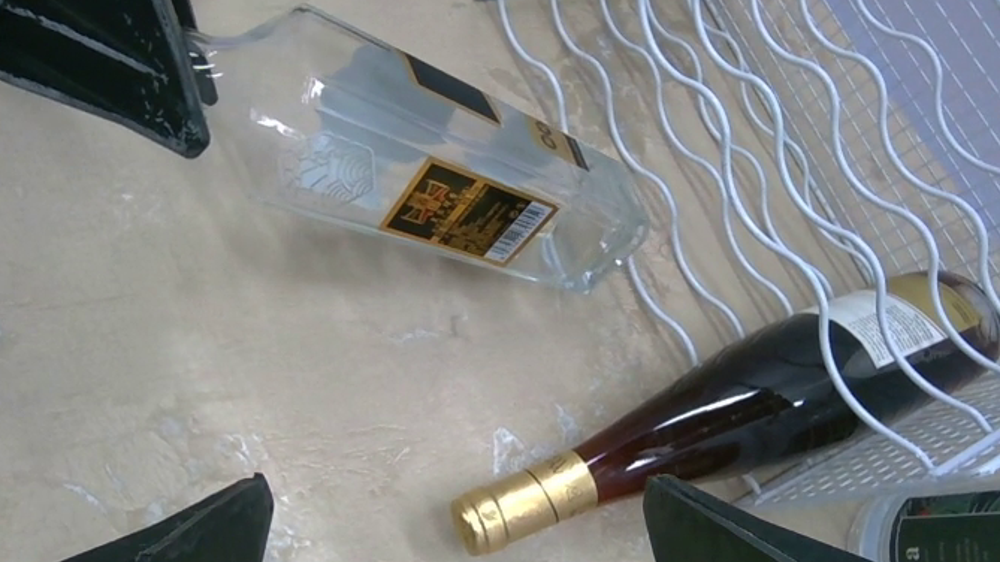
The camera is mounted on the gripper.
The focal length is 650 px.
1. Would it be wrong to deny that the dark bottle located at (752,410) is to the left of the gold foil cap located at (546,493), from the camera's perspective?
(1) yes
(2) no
2
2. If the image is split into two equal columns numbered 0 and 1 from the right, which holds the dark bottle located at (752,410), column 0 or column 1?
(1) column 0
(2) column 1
1
